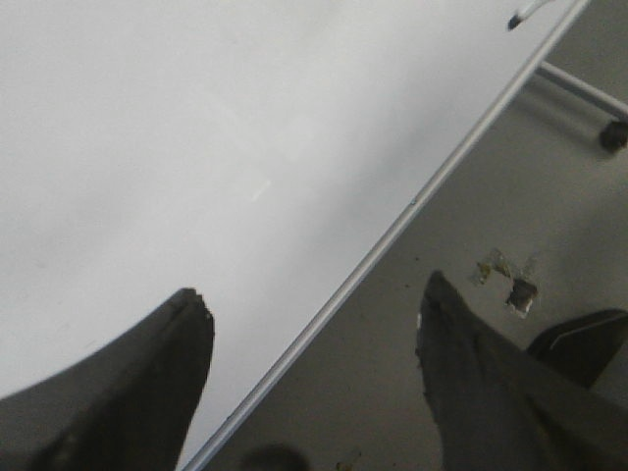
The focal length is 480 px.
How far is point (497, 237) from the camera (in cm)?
112.8
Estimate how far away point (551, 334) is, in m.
0.986
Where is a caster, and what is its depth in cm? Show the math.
Location: (613, 132)
Endpoints: (613, 121), (613, 153)
Size in the image = 153 - 121 = 32 px
True size ≈ 8.1 cm
Depth = focal length × true size / size in the image = 480 × 8.1 / 32 = 121.5 cm
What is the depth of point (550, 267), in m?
1.076
